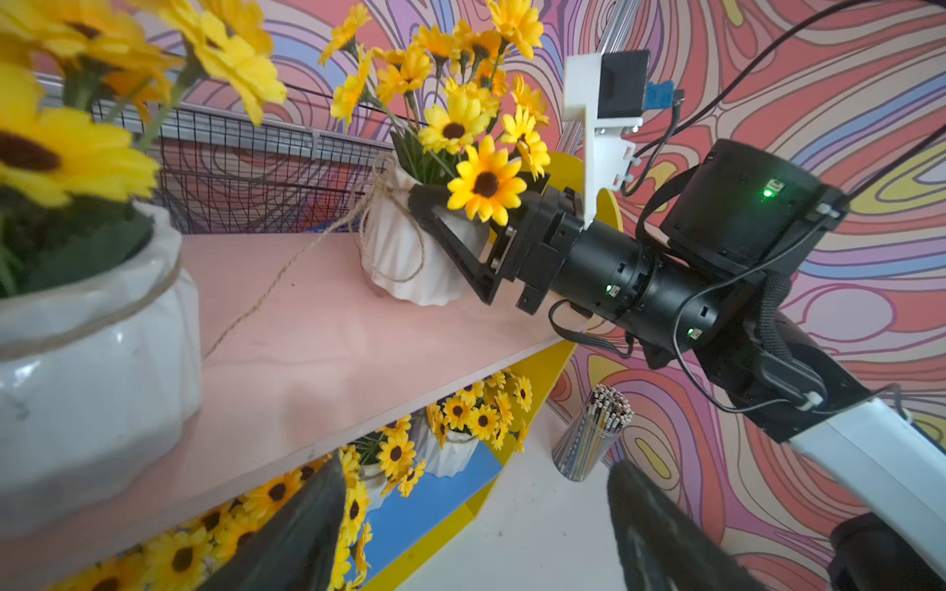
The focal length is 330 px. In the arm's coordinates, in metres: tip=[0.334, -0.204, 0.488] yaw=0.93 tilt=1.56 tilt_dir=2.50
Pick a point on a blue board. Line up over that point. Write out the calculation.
Blue board: pixel (409, 518)
Going straight down, the gripper lands: below the picture
Gap right in the picture ≈ 0.025 m
Gap up in the picture ≈ 0.170 m
Picture right, in the arm's axes = (cos(yaw), sin(yaw)) = (cos(0.93), sin(0.93)) = (0.598, 0.802)
Picture up, in the arm's axes = (-sin(yaw), cos(yaw)) = (-0.802, 0.598)
Move = gap right × picture right + gap up × picture up = 0.025 × (0.598, 0.802) + 0.170 × (-0.802, 0.598) = (-0.121, 0.122) m
New position = tip + move = (0.334, -0.204) + (-0.121, 0.122) = (0.213, -0.082) m
Distance to move = √((-0.121)² + 0.122²) = 0.172 m
Lined up before moving (within 0.02 m)? 0.172 ≥ 0.02, so no
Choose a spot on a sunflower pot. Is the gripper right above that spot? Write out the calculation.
Sunflower pot: pixel (100, 339)
Going straight down, the gripper lands: below the picture
Gap right in the picture ≈ -0.117 m
Gap up in the picture ≈ 0.019 m
Picture right, in the arm's axes = (cos(yaw), sin(yaw)) = (cos(0.93), sin(0.93)) = (0.598, 0.802)
Picture up, in the arm's axes = (-sin(yaw), cos(yaw)) = (-0.802, 0.598)
Move = gap right × picture right + gap up × picture up = -0.117 × (0.598, 0.802) + 0.019 × (-0.802, 0.598) = (-0.085, -0.082) m
New position = tip + move = (0.334, -0.204) + (-0.085, -0.082) = (0.249, -0.286) m
Distance to move = √((-0.085)² + (-0.082)²) = 0.118 m
Lined up (within 0.02 m)? 0.118 ≥ 0.02, so no
